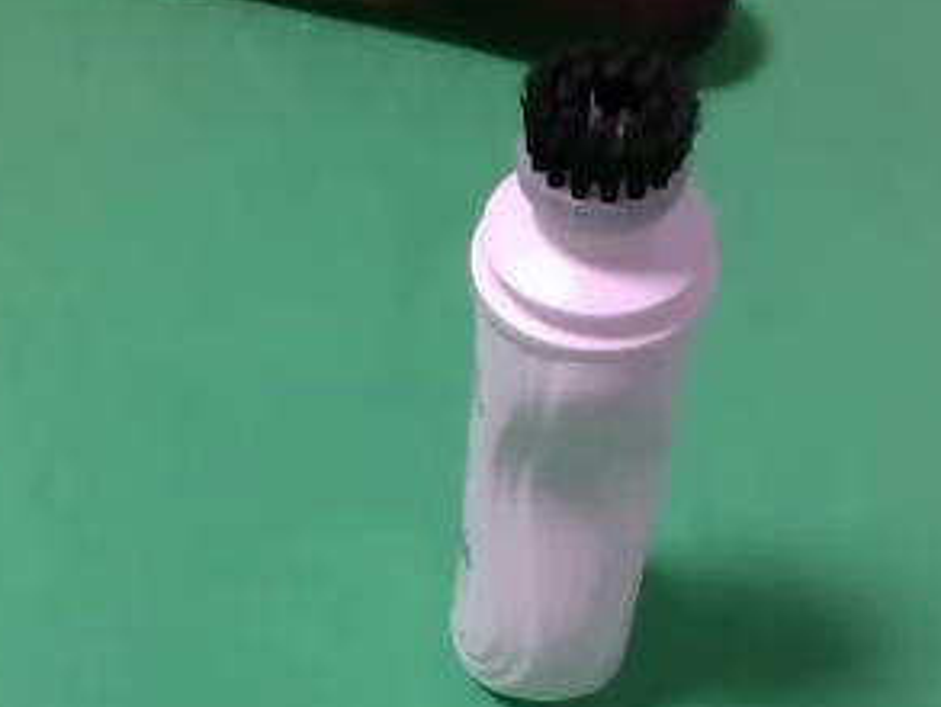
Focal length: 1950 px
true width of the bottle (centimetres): 3
